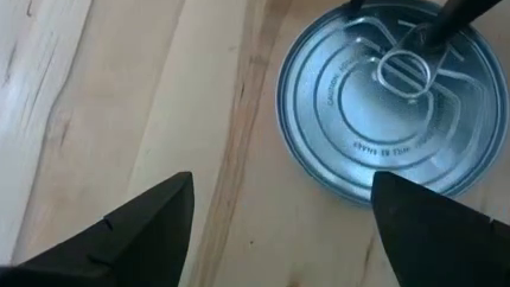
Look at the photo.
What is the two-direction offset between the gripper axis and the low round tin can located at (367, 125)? 3.5 centimeters to the right / 0.3 centimeters up.
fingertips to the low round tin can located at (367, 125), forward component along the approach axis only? About 4.2 centimeters.
